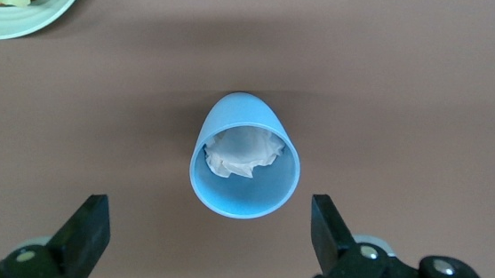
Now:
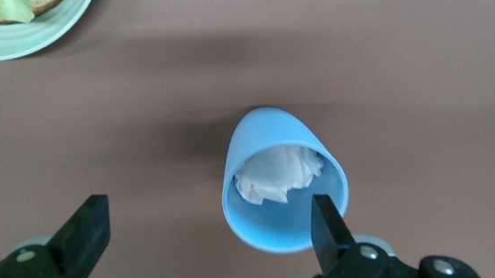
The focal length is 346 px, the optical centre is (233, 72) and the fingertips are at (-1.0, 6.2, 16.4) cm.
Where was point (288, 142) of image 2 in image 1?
[253, 124]
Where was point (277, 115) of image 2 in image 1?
[248, 100]
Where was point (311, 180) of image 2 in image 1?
[274, 159]
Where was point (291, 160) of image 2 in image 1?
[257, 140]
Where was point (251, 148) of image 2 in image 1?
[219, 127]
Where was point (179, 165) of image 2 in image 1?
[160, 141]
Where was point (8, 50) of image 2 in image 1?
[6, 30]
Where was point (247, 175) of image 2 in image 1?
[217, 152]
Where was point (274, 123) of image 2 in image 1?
[243, 107]
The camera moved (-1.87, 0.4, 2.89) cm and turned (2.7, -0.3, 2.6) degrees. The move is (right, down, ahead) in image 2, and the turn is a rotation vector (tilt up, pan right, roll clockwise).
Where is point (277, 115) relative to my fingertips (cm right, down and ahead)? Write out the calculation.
Match in image 1: (248, 100)
Lens distortion: small
Corrected for the turn = (248, 100) rotated by (-2.7, 0.3, -2.6) degrees = (252, 116)
Disparity in x = 252 - 277 = -25 px
Pixels from centre = 252 - 233 = 19 px
Depth = (focal length × move right - pixels from centre × move ahead) / disparity = (346 × (-1.87) - 19 × 2.89) / (-25) = (-647.02 - 54.91) / (-25) = -701.93 / (-25) = 28.1 cm
Right of the camera = (x - centre x) × depth / focal length = (277 - 233) × 28.1 / 346 = 3.6 cm
Down from the camera = (y - centre y) × depth / focal length = (115 - 72) × 28.1 / 346 = 3.5 cm
Offset = (right, down, depth) - fingertips = (3.6, 3.5, 28.1) - (-1.0, 6.2, 16.4) = (4.6, -2.7, 11.7) cm
Between the fingers? no
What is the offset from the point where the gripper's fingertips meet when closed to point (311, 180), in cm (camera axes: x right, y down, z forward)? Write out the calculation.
Match in image 1: (274, 159)
Lens distortion: small
Corrected for the turn = (274, 159) rotated by (-2.7, 0.3, -2.6) degrees = (281, 175)
Disparity in x = 281 - 311 = -30 px
Pixels from centre = 281 - 233 = 48 px
Depth = (focal length × move right - pixels from centre × move ahead) / disparity = (346 × (-1.87) - 48 × 2.89) / (-30) = (-647.02 - 138.72) / (-30) = -785.74 / (-30) = 26.2 cm
Right of the camera ≈ 6.0 cm
Down from the camera ≈ 8.3 cm
Offset = (right, down, depth) - fingertips = (6.0, 8.3, 26.2) - (-1.0, 6.2, 16.4) = (7.0, 2.1, 9.8) cm
Between the fingers? no
